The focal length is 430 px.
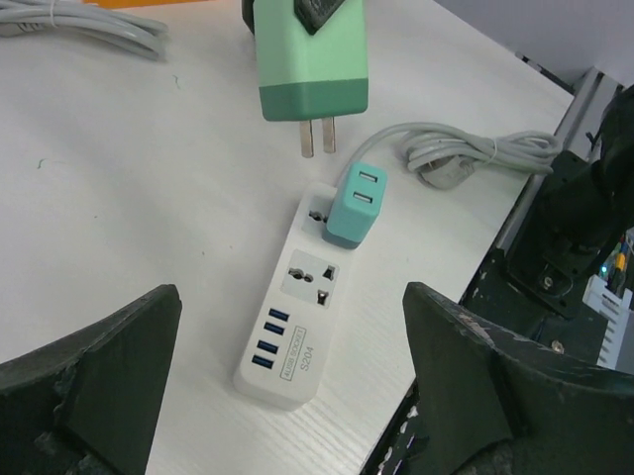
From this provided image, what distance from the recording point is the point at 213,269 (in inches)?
11.82

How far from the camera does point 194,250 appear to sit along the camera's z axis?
0.303 metres

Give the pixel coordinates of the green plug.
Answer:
(312, 59)

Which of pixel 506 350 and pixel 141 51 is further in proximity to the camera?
pixel 141 51

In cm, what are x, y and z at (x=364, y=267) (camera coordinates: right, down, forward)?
(3.6, 2.4, 33.7)

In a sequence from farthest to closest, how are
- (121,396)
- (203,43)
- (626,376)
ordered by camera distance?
1. (203,43)
2. (121,396)
3. (626,376)

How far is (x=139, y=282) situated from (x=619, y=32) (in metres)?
0.648

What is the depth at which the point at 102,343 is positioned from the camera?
0.089 meters

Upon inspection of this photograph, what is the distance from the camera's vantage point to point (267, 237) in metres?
0.325

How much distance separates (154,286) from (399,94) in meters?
0.317

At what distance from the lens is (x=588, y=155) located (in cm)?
49.1

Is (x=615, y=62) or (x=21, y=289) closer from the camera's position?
(x=21, y=289)

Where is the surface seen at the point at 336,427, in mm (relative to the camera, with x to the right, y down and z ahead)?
(12, 122, 274)

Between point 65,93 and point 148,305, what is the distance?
30.3 cm

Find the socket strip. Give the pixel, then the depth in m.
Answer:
[301,317], 0.270 m

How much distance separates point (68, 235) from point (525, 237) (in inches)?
14.53

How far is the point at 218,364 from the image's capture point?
0.888 feet

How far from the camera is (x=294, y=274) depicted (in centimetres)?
29.1

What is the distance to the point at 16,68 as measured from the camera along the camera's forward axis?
13.13 inches
